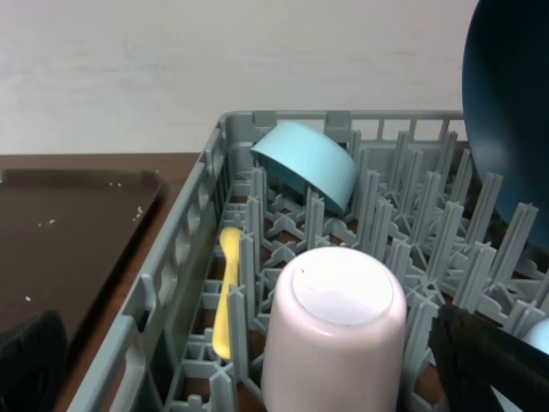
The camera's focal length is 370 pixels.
Please report the distance between the lens and pixel (x=195, y=230). (Unit: centimeters) Answer in a sentence.
Answer: The camera is separated from pixel (x=195, y=230) by 31.1 centimeters.
Depth check: is pixel (x=364, y=327) in front of pixel (x=483, y=92) from the camera's point of view?
Answer: Yep.
depth from camera for pixel (x=431, y=205)
(Unit: centimeters) Answer in a sentence.
Answer: The camera's distance to pixel (x=431, y=205) comes out to 37.3 centimeters.
camera to pixel (x=267, y=72) distance pls
(Unit: centimeters) Answer in a sentence.
Answer: Pixel (x=267, y=72) sits 55.8 centimeters from the camera.
